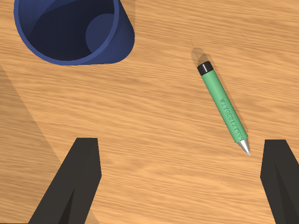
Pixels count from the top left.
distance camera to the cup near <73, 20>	29.4 centimeters.
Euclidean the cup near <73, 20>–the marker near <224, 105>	14.7 centimeters.
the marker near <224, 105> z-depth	29.5 centimeters.
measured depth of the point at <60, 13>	27.5 centimeters.
